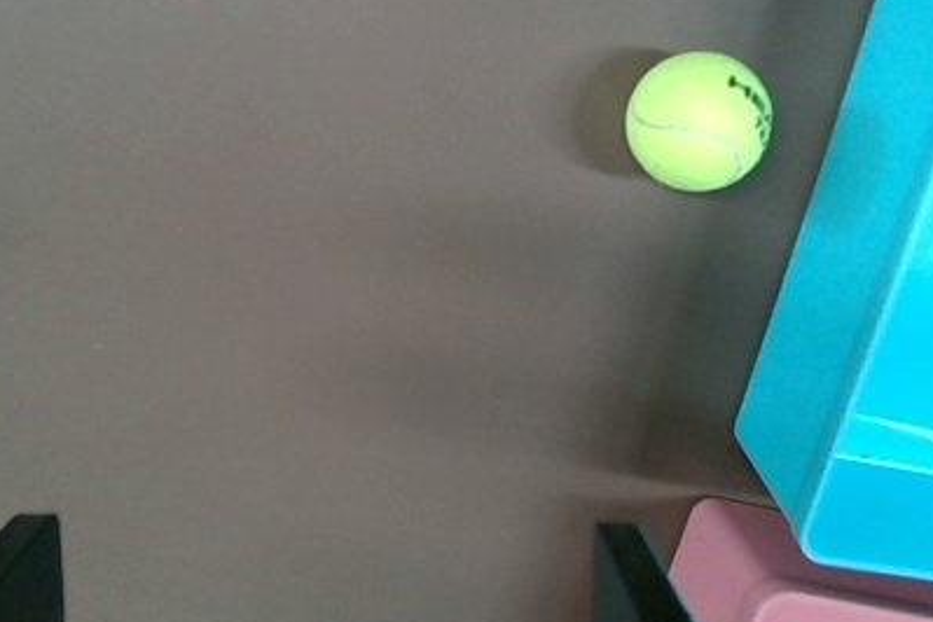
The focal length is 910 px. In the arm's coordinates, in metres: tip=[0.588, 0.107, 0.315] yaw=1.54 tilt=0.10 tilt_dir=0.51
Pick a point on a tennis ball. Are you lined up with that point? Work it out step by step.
Tennis ball: at (702, 108)
Where the gripper would land: (336, 207)
Error right in the image ≈ 0.163 m
Error up in the image ≈ 0.055 m
Image right, in the arm's axes = (cos(yaw), sin(yaw)) = (cos(1.54), sin(1.54)) = (0.031, 1.000)
Image up, in the arm's axes = (-sin(yaw), cos(yaw)) = (-1.000, 0.031)
Move = error right × image right + error up × image up = 0.163 × (0.031, 1.000) + 0.055 × (-1.000, 0.031) = (-0.050, 0.165) m
New position = tip + move = (0.588, 0.107) + (-0.050, 0.165) = (0.538, 0.272) m
Distance to move = √((-0.050)² + 0.165²) = 0.172 m
Lined up (within 0.02 m)? 0.172 ≥ 0.02, so no
